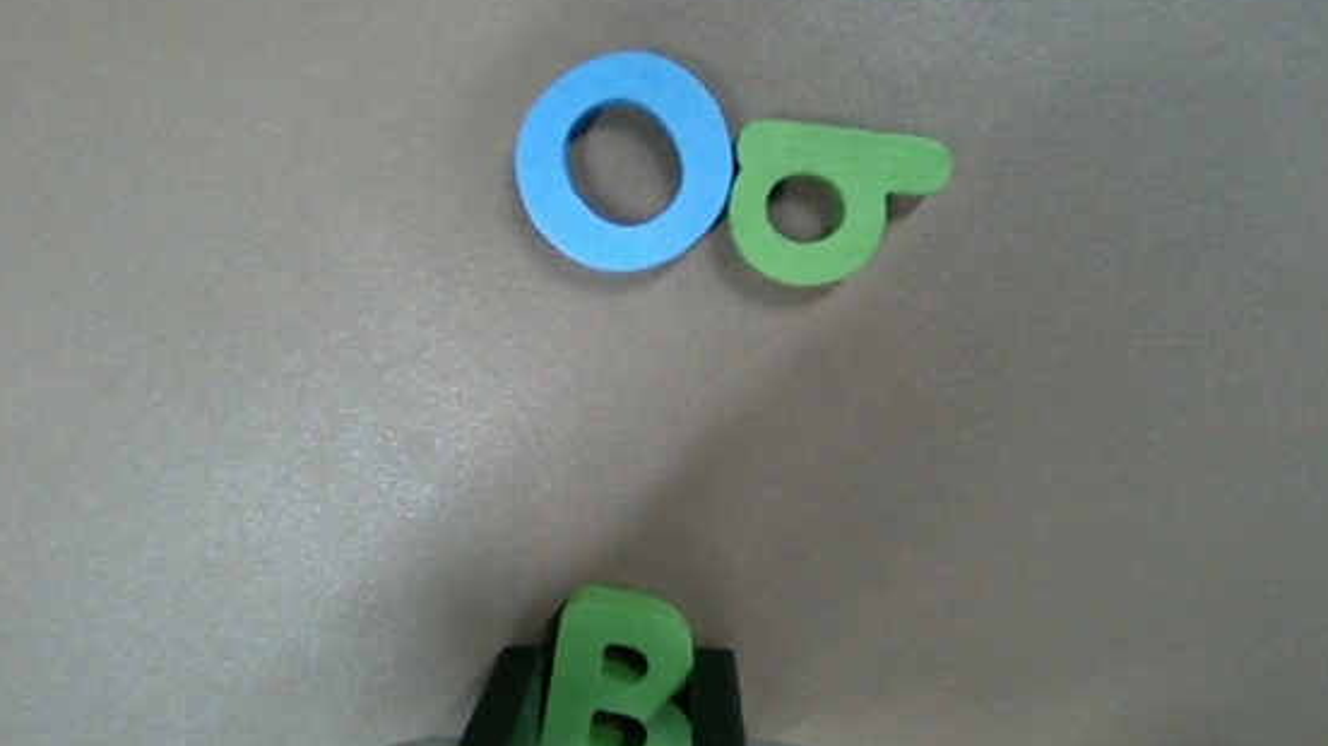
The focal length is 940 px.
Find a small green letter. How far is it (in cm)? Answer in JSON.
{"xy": [867, 164], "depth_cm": 14.1}
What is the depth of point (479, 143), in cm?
14.8
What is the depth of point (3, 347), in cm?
15.2
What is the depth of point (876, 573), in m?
0.16
